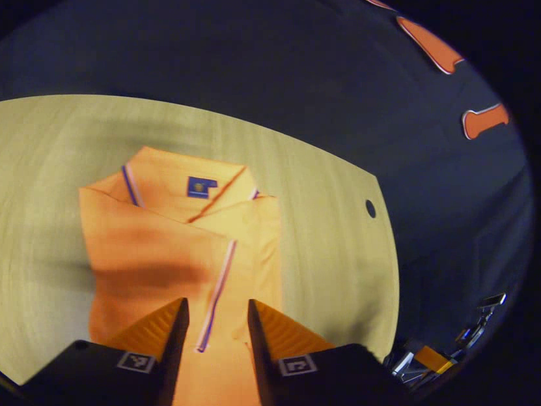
**which one closer to camera, the orange polo shirt located at (x=169, y=238) or the small dark label located at (x=200, y=186)? Use a full sentence.**
Depth-wise, of the orange polo shirt located at (x=169, y=238) and the small dark label located at (x=200, y=186), the nearer is the orange polo shirt.

**If I'm looking through this camera, how far away is point (x=297, y=186)? Tell me briefly.**
From the lens, point (x=297, y=186) is about 35.5 cm away.

**In terms of distance to the camera, which is greater: point (x=270, y=125) or point (x=159, y=128)? Use a full sentence.**
In this photo, of point (x=270, y=125) and point (x=159, y=128), the more distant one is point (x=270, y=125).

